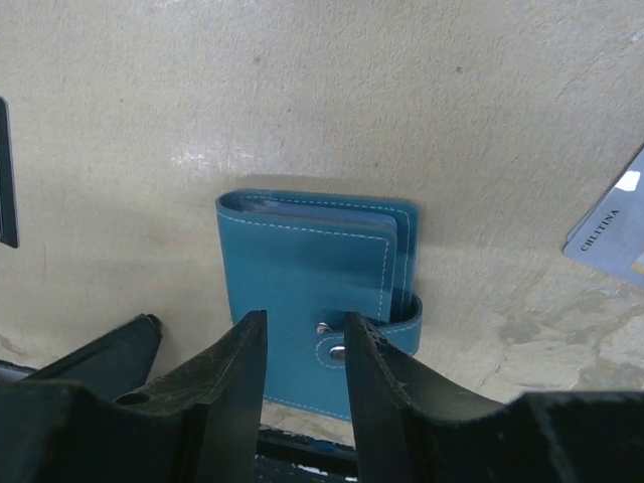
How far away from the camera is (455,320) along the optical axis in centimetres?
19.0

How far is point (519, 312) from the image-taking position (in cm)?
18.1

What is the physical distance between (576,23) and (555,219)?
64 millimetres

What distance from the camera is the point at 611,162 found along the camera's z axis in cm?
14.5

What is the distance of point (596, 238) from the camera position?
15.7cm

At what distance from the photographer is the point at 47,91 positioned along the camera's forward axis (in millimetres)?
178

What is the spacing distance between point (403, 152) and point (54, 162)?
0.512 ft

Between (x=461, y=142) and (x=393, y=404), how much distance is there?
0.108m

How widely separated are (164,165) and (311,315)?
88mm

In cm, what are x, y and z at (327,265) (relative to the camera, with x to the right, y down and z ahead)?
(0.2, 0.9, 16.4)

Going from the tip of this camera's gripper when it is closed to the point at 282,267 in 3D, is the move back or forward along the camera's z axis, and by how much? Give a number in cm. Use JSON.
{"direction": "forward", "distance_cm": 2.2}

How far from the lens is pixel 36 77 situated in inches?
6.93

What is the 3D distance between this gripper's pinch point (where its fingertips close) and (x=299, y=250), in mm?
30

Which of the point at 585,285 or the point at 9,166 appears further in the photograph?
the point at 9,166

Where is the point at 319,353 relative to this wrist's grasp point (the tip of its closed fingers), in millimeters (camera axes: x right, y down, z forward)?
(5, 19, 37)

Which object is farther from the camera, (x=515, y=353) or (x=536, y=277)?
(x=515, y=353)

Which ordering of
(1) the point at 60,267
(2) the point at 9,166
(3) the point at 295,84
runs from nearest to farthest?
(3) the point at 295,84, (2) the point at 9,166, (1) the point at 60,267

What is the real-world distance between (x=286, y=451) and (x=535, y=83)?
240 millimetres

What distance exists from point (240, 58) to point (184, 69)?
23 millimetres

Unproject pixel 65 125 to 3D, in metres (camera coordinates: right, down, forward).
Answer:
(-0.110, -0.050, 0.185)

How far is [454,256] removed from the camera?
6.88 inches

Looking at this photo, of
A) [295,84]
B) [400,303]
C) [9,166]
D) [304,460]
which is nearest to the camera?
[295,84]

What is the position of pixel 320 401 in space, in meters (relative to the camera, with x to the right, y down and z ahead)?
(-0.001, 0.075, 0.203)

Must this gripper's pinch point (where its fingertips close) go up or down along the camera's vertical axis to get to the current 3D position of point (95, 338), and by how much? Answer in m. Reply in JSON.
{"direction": "down", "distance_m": 0.029}

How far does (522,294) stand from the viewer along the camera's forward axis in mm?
176

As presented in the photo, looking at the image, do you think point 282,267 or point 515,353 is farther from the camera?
point 515,353

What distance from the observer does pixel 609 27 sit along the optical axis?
127 mm
